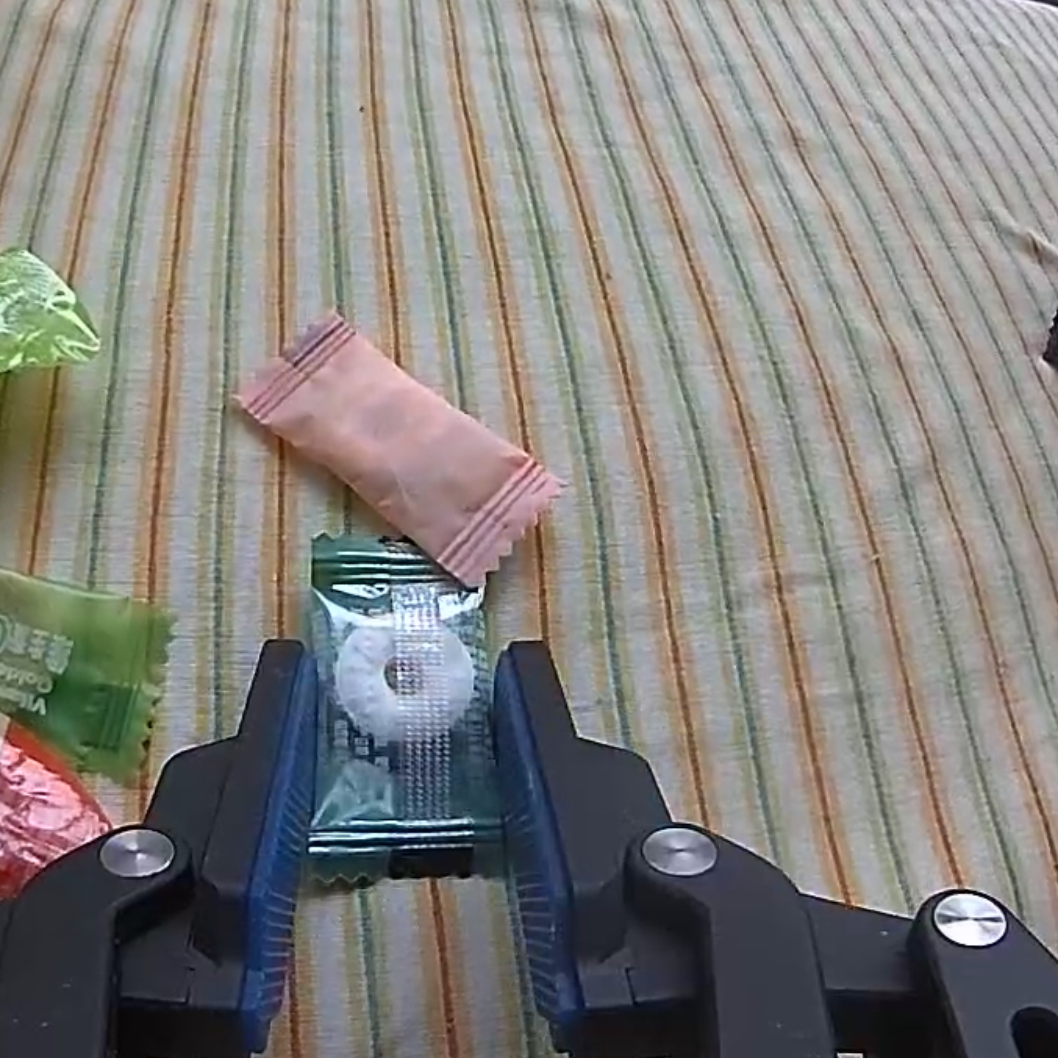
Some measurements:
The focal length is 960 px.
Q1. Quick check: width of the pink sachet @ <441, 480>?
A1. Roughly 0.020 m

Q2. From the image, estimate how long the pink sachet @ <441, 480> really is.
A2. Roughly 0.048 m

Q3. Estimate how far the pink sachet @ <441, 480> lies from the green mint packet @ <69, 664> in the physical scene.
A3. Roughly 0.059 m

